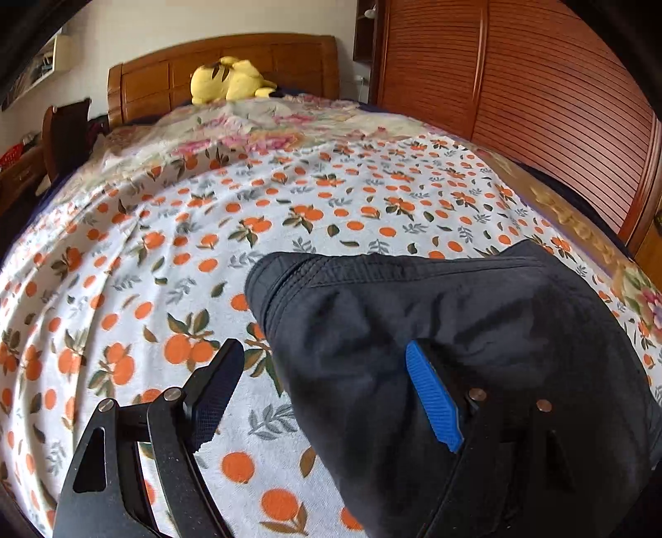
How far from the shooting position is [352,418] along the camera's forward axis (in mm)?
100

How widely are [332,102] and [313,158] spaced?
3.117ft

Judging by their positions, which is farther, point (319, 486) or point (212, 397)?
point (319, 486)

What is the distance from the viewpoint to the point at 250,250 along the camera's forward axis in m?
0.253

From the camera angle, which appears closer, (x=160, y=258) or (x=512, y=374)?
(x=512, y=374)

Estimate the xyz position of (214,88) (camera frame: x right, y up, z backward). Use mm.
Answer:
(-533, 915, -892)

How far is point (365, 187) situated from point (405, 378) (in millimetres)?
318

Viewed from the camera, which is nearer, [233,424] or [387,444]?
[387,444]

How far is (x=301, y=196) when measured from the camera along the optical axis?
1.105 ft

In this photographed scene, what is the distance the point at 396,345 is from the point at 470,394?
0.054 meters

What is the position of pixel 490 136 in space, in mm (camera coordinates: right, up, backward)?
(577, 495, -650)

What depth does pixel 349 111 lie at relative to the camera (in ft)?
3.120

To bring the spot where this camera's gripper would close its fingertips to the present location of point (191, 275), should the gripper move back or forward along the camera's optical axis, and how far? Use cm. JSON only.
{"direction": "forward", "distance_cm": 9.2}

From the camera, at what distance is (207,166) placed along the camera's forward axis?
414 mm

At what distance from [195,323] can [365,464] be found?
0.162 m

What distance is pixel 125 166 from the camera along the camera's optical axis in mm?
505

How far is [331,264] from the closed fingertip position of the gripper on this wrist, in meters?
0.044

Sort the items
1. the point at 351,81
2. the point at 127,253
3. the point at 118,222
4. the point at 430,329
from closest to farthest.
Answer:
the point at 430,329
the point at 127,253
the point at 118,222
the point at 351,81

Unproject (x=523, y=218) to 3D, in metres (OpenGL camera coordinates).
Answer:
(0.348, 0.105, -0.340)

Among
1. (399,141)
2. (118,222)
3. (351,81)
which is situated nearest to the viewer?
(118,222)

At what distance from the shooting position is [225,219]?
0.962 ft

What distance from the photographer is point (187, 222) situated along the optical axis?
0.283 metres

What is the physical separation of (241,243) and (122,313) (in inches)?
5.68

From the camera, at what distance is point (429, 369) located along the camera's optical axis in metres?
0.087

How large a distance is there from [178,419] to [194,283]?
0.580 ft

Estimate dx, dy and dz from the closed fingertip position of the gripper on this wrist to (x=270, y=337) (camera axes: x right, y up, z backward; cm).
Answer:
(-2.9, 0.3, -0.3)

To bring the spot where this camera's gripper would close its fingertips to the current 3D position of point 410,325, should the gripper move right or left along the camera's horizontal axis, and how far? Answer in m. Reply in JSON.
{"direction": "right", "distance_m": 0.044}
